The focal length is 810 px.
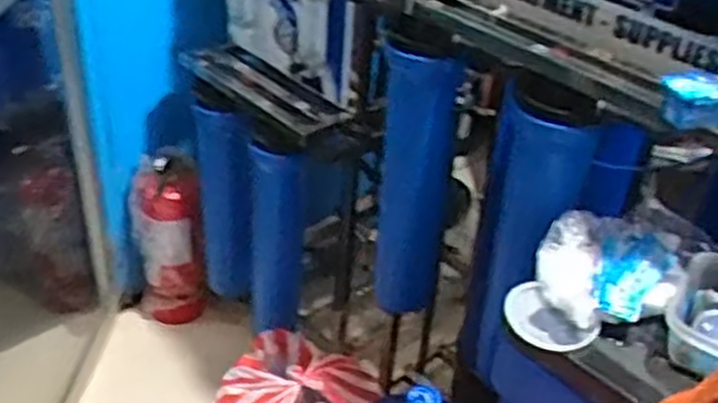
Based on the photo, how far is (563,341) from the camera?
95.8 cm

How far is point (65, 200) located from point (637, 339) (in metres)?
1.322

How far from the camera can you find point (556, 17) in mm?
1130

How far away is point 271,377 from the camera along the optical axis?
5.254ft

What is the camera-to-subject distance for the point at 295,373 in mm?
1618

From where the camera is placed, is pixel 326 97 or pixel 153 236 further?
pixel 153 236

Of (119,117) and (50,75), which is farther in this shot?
(50,75)

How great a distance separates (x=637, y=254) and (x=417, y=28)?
425 millimetres

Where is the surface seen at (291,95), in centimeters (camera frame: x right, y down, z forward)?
(-12.8, -20.1, 153.9)

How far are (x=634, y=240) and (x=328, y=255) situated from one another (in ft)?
3.750

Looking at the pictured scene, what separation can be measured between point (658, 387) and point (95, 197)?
1.303 m

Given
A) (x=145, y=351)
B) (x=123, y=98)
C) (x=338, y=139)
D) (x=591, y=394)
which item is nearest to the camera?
(x=591, y=394)

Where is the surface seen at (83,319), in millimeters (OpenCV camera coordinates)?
(-691, 296, 2038)

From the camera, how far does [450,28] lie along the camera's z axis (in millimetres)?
1103

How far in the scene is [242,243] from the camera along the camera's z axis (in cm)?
197.1

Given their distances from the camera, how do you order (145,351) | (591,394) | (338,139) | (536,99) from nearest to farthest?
(591,394)
(536,99)
(338,139)
(145,351)

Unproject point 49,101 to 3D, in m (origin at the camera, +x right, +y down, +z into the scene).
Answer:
(-0.848, -0.273, 2.228)

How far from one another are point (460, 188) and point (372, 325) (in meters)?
0.484

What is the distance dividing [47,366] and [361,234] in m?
0.804

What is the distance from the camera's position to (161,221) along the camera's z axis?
185.4 cm

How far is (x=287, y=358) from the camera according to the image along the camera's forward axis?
1.729 m

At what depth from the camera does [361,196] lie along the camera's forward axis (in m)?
2.170
